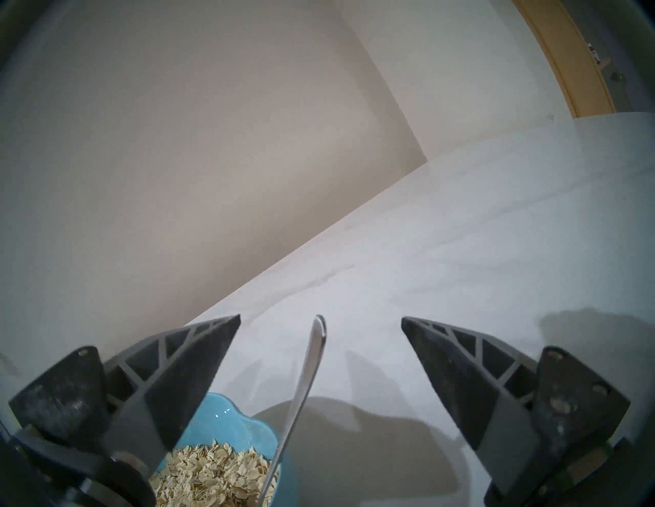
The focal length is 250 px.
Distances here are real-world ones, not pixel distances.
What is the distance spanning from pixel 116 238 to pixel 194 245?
0.914 feet

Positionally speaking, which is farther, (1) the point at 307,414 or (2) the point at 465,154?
(2) the point at 465,154

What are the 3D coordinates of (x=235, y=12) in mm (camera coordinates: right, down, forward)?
(-316, -854, 730)

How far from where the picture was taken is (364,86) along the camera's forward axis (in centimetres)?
87.6

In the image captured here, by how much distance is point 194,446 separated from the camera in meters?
0.191

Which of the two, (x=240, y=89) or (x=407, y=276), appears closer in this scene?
(x=407, y=276)

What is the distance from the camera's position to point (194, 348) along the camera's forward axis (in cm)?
7.6

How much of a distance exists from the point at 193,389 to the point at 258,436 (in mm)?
96

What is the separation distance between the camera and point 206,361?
0.269ft

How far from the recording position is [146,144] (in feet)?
2.466

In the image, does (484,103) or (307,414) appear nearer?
(307,414)

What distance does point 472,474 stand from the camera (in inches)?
3.55

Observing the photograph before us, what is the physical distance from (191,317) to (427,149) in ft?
3.616

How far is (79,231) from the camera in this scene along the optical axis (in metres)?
0.738

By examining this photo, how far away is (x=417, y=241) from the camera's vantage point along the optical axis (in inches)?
13.96

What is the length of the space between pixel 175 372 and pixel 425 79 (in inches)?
37.50

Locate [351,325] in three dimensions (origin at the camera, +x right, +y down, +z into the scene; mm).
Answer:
(30, 80, 263)
